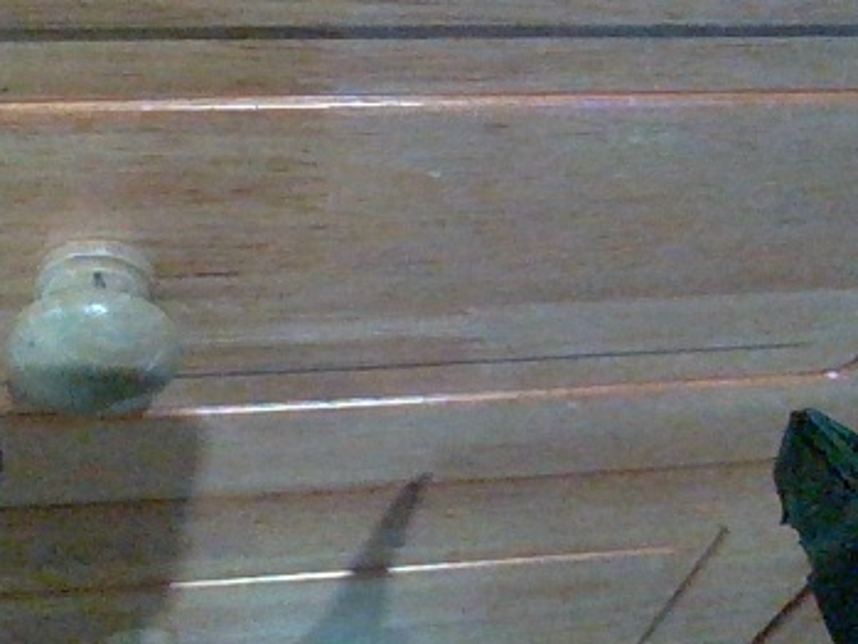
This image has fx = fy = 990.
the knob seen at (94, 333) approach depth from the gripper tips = 30 mm
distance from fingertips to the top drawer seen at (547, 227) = 57 mm
